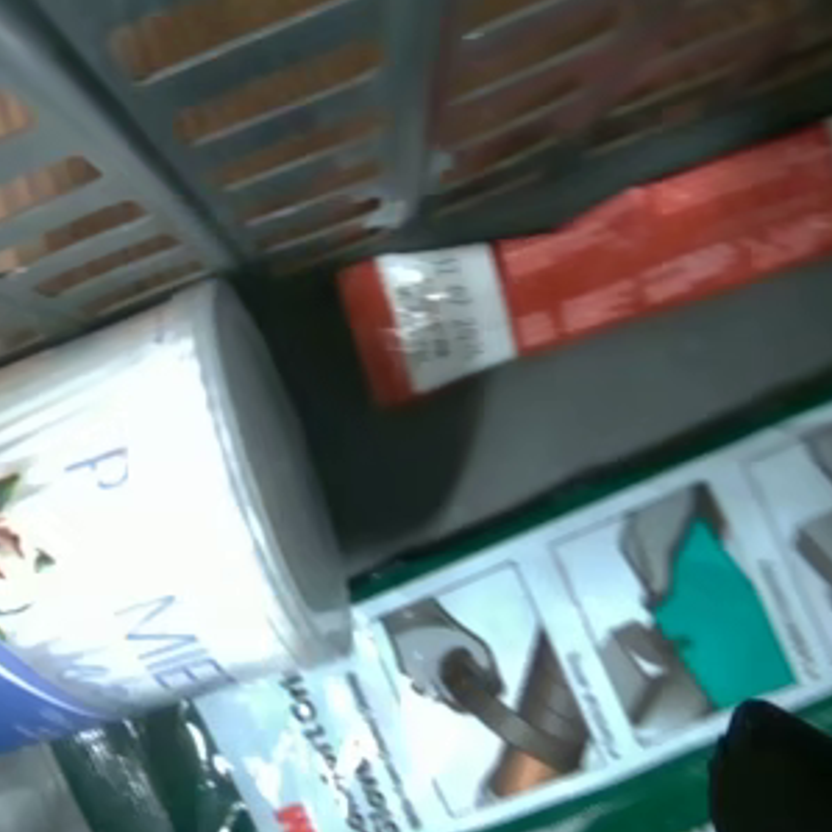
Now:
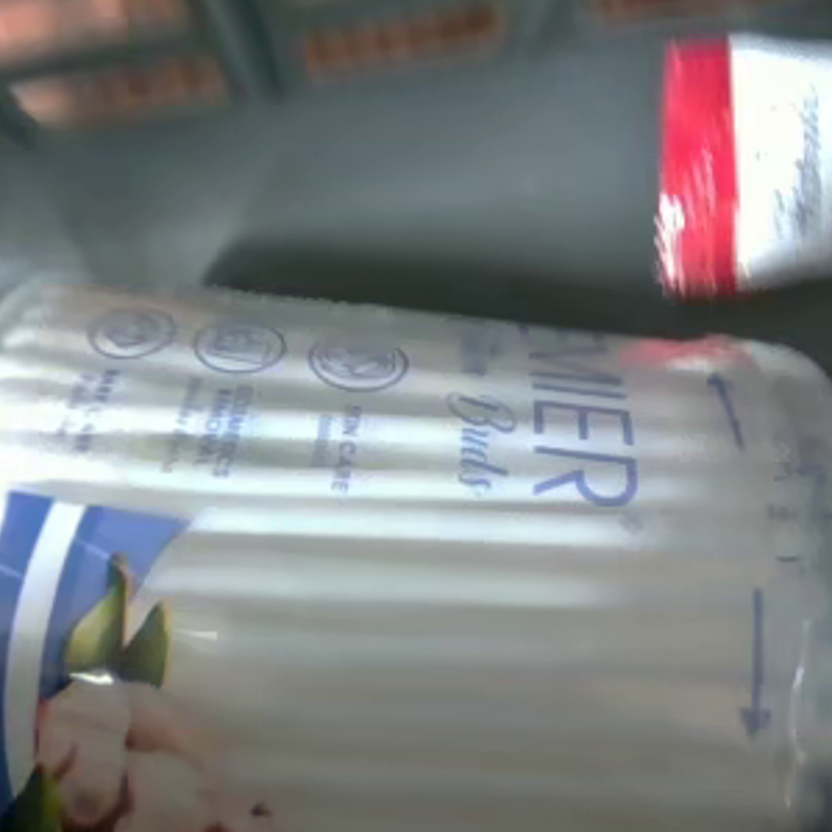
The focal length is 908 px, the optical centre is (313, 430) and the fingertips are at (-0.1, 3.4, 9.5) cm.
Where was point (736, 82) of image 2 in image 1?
[383, 281]
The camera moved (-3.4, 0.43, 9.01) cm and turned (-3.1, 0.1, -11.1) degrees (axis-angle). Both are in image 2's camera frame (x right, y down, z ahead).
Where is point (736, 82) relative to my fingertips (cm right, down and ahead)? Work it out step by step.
Same point in image 1: (383, 281)
Lens distortion: small
Corrected for the turn = (383, 281) rotated by (3.1, -0.1, 11.1) degrees = (415, 247)
Shift in x = 415 - 736 = -321 px
Pixels from centre = 415 - 313 = 102 px
Depth = (focal length * move right - pixels from centre * move ahead) / shift = (908 * (-3.4) - 102 * 9.01) / (-321) = (-3087.2 - 919.02) / (-321) = -4006.22 / (-321) = 12.5 cm
Right of the camera = (x - centre x) * depth / focal length = (736 - 313) * 12.5 / 908 = 5.8 cm
Down from the camera = (y - centre y) * depth / focal length = (82 - 430) * 12.5 / 908 = -4.8 cm
Offset = (right, down, depth) - fingertips = (5.8, -4.8, 12.5) - (-0.1, 3.4, 9.5) = (5.9, -8.2, 3.0) cm
If I closed now, would that point be between the fingertips? no
